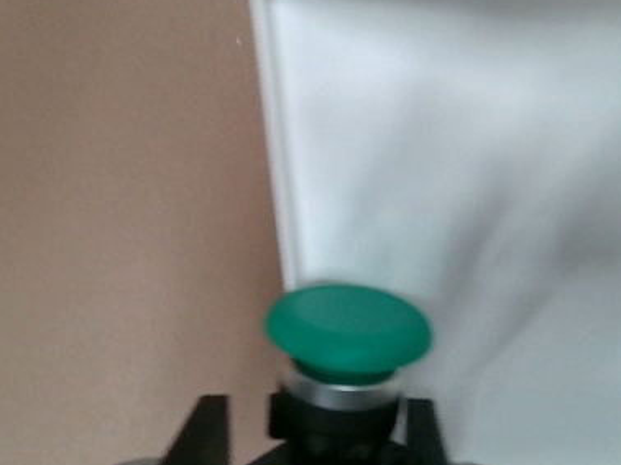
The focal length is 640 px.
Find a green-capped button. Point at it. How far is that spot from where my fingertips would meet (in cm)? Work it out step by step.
Where the fingertips would meet: pixel (317, 434), depth ~ 16.4 cm
Green-capped button: pixel (345, 332), depth ~ 14.7 cm
Ahead = object depth - fingertip depth = 14.7 - 16.4 = -1.7 cm
Right of the fingertips ~ 0.8 cm
Down from the fingertips ~ -3.0 cm
Straight-line distance = sqrt(ahead**2 + right**2 + down**2) = sqrt((-1.7)**2 + 0.8**2 + (-3.0)**2) = 3.5 cm
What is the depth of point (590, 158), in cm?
20.1
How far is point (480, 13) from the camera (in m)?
0.184
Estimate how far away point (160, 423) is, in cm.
28.6
